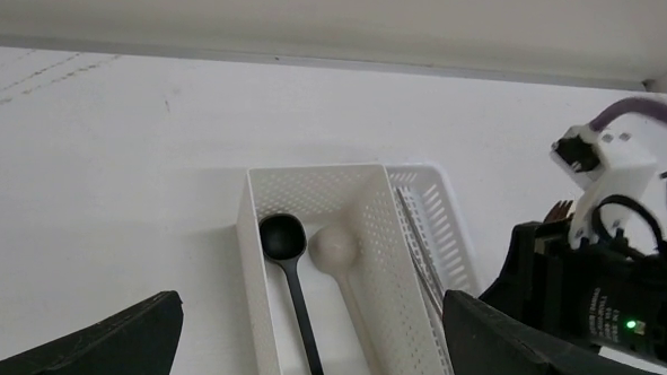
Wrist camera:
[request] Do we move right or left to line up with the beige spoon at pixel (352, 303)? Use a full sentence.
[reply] To reach the beige spoon at pixel (352, 303), the hand has to go right.
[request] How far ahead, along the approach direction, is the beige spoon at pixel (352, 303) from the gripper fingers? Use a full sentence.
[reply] Projected onto the approach axis, the distance from the fingertips to the beige spoon at pixel (352, 303) comes to 14.9 centimeters.
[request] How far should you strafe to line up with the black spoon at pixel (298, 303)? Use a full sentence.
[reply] Taken left-right from the claw, the black spoon at pixel (298, 303) is located 1.8 centimeters left.
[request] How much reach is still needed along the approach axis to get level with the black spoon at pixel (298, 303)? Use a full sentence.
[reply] Only counting the approach direction, the black spoon at pixel (298, 303) is forward of the fingertip plane by 13.3 centimeters.
